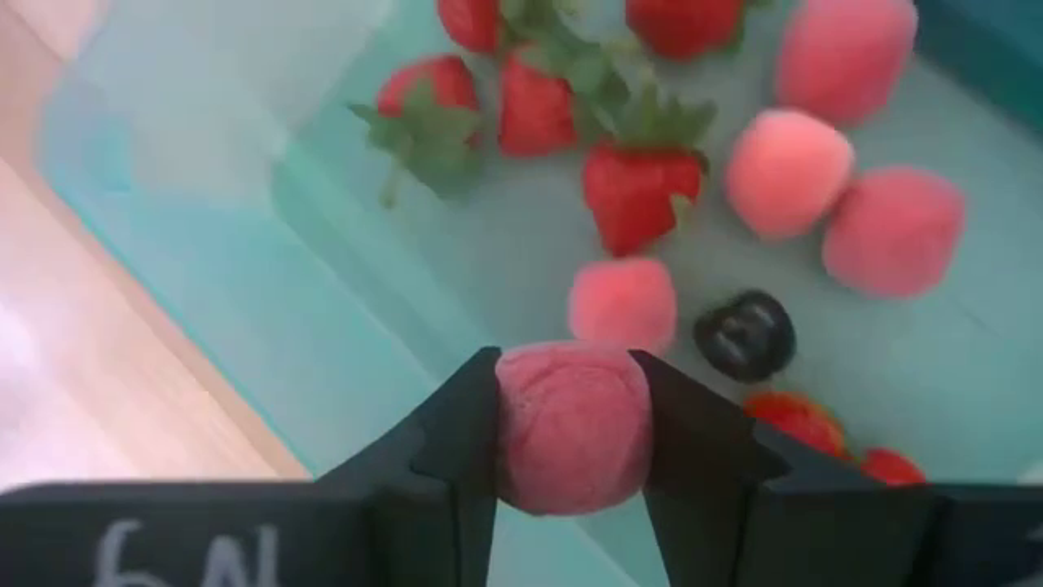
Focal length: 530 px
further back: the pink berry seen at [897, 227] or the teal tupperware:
the teal tupperware
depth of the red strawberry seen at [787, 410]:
14.3 centimetres
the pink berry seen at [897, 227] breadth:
3.0 centimetres
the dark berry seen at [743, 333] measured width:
2.5 centimetres
